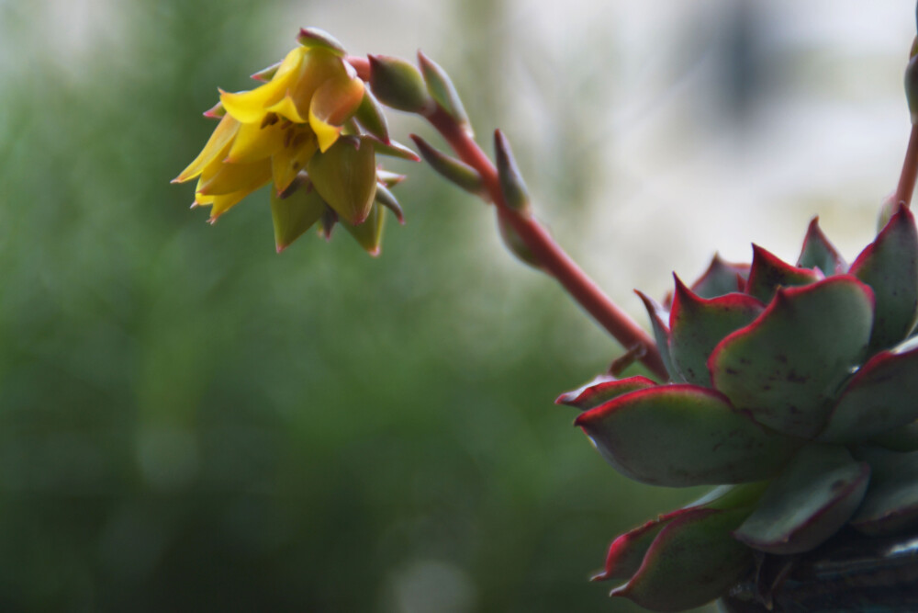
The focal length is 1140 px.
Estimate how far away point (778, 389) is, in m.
0.119
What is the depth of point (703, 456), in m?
0.122
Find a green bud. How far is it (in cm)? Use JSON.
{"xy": [346, 177], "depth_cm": 12.8}
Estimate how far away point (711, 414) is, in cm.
12.1
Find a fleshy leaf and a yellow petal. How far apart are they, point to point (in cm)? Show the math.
Fleshy leaf: at (684, 438), depth: about 12.0 cm
Yellow petal: at (265, 92), depth: about 13.0 cm
Gap in the image plane: about 6.0 cm
Depth gap = 13.0 - 12.0 = 1.0 cm
Distance = sqrt(gap in the image plane^2 + depth gap^2) = sqrt(6.0^2 + 1.0^2) = 6.1 cm
